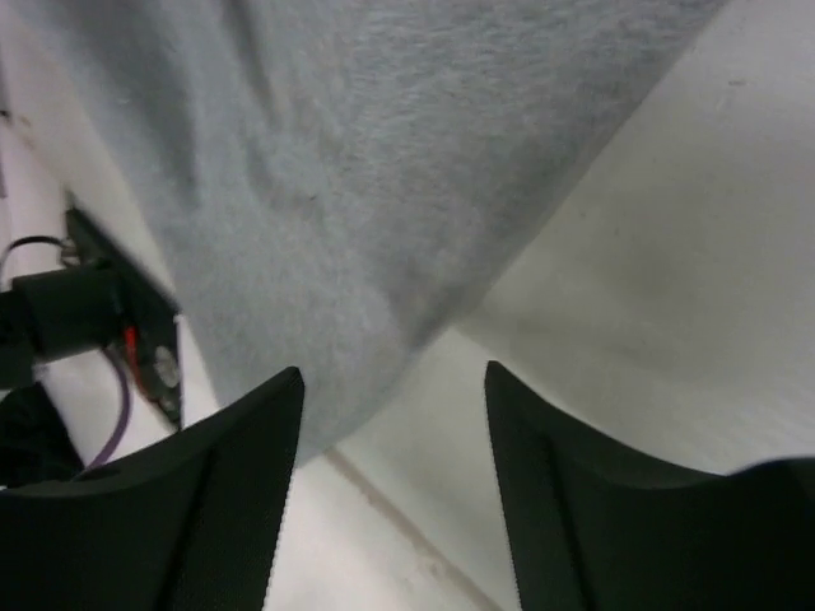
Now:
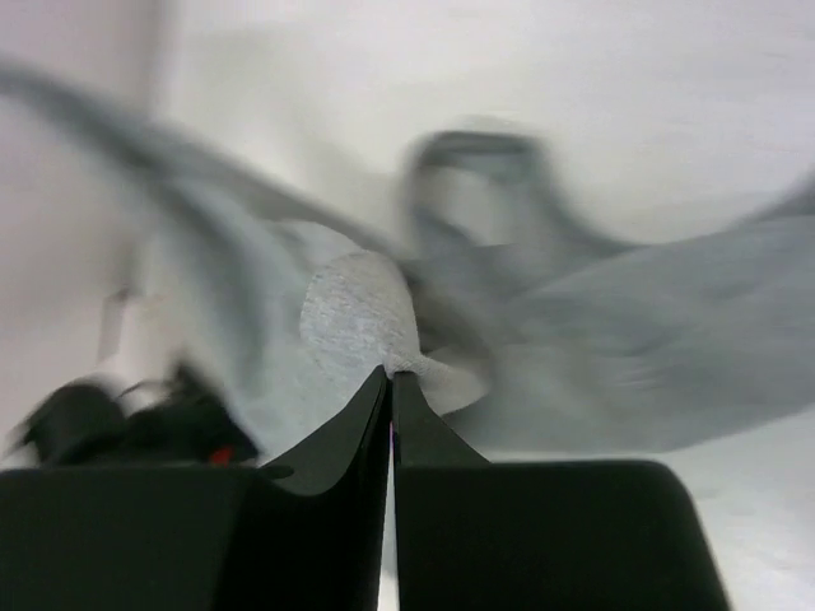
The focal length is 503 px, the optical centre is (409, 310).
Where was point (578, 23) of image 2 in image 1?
out of view
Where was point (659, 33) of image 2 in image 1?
out of view
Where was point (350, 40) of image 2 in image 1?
out of view
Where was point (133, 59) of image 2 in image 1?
out of view
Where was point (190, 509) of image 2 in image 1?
on the gripper
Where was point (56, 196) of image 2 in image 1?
out of view
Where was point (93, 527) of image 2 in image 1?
on the gripper
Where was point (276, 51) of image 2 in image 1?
out of view
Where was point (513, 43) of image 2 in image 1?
out of view
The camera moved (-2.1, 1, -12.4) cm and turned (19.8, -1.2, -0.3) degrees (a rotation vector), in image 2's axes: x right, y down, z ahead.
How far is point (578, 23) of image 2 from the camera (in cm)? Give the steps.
In image 1: out of view, so can't triangulate
Estimated depth ≈ 24.7 cm
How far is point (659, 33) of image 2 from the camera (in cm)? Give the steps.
In image 1: out of view, so can't triangulate
Estimated depth ≈ 22.2 cm
